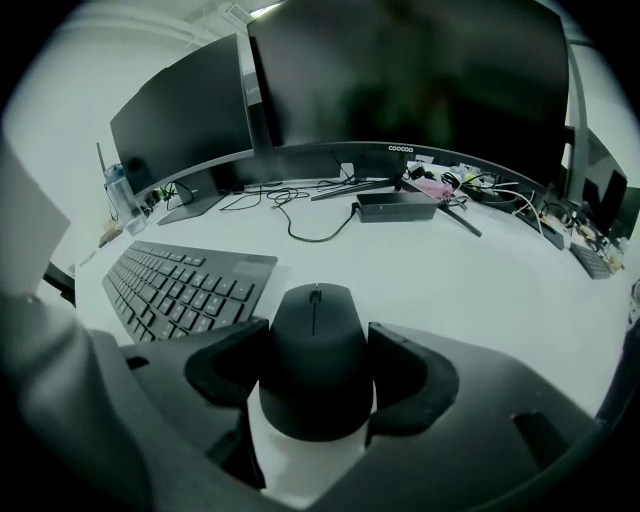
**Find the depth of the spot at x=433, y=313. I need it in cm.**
11 centimeters

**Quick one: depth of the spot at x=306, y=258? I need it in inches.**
7 inches

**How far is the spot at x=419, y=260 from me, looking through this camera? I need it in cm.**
16 centimeters

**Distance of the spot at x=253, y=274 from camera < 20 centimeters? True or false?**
True

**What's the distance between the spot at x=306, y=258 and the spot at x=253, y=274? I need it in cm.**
7 centimeters

